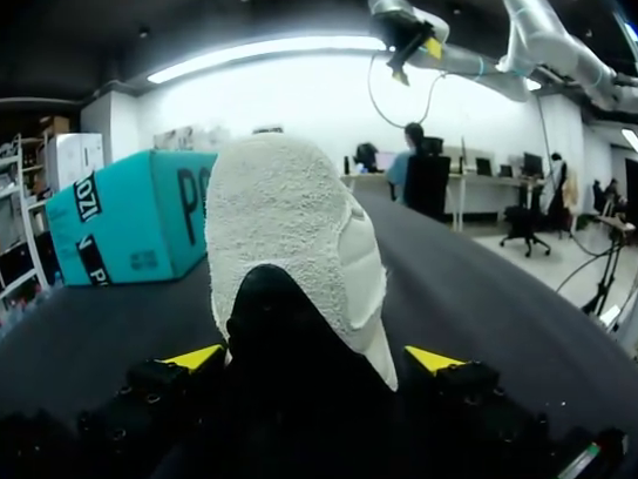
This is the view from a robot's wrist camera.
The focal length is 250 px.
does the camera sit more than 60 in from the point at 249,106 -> yes
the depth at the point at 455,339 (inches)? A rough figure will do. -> The depth is 5 in.
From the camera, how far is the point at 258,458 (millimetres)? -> That's 71 mm.
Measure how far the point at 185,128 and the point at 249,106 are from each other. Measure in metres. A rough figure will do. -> Just about 0.95 m.
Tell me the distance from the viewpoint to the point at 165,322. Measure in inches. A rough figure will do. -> It's roughly 7 in from the lens.
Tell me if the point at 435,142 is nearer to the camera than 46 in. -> no
